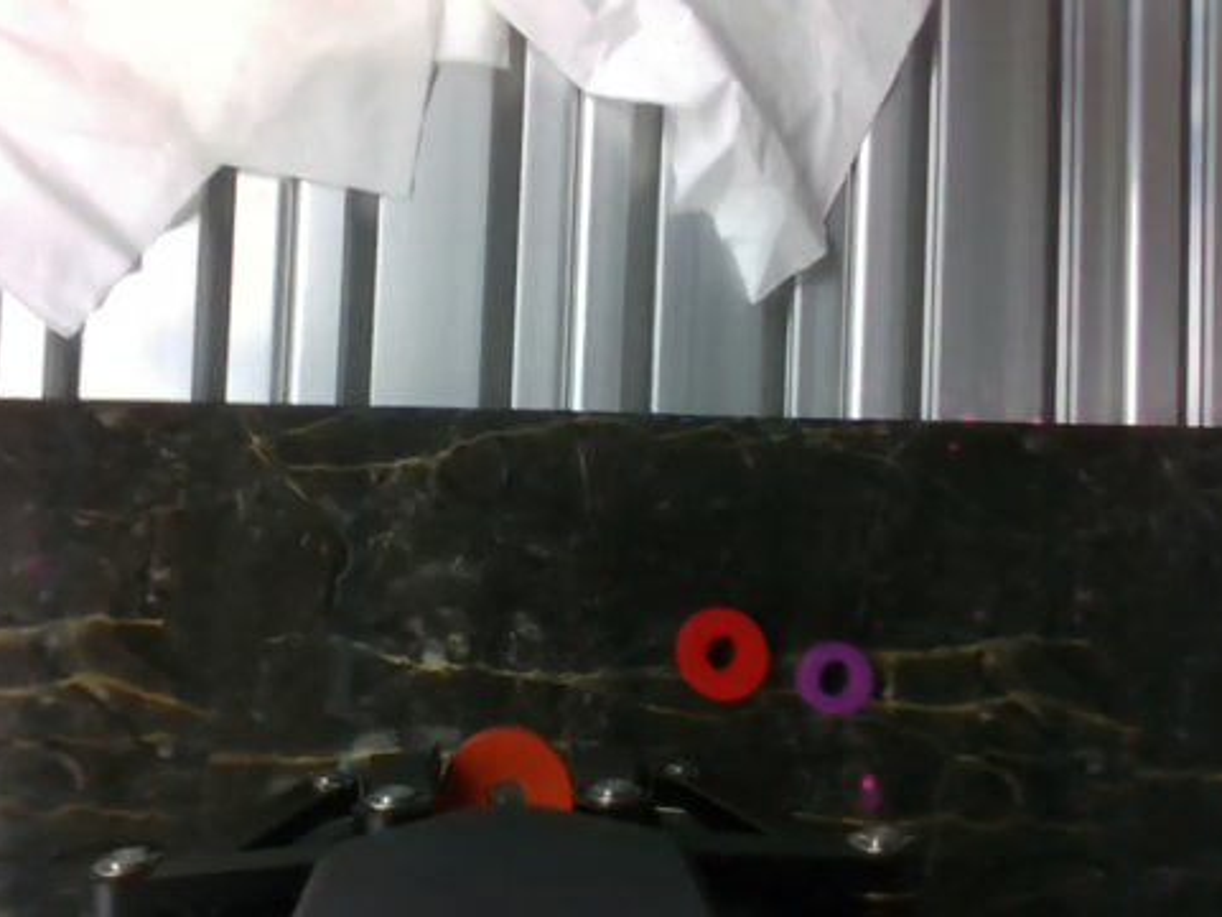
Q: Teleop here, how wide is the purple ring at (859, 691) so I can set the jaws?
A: 2.2 centimetres
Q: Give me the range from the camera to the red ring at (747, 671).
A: 31.8 centimetres
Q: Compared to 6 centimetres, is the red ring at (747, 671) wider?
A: No
